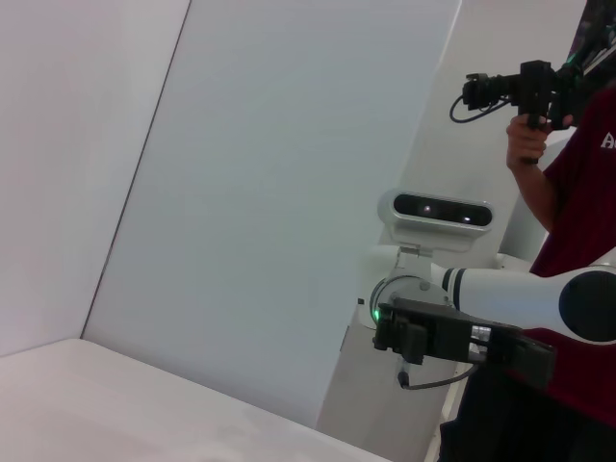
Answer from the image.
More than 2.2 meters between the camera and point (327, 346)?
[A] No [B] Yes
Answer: A
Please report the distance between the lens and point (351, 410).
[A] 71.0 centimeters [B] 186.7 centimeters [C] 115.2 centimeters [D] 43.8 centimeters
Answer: B
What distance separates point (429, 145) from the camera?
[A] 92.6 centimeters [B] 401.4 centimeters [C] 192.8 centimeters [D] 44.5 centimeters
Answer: C
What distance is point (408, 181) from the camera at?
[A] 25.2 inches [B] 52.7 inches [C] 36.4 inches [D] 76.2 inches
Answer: D
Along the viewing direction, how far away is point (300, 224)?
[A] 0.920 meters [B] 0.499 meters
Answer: A
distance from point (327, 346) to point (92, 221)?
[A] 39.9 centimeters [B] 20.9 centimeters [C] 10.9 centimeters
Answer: A
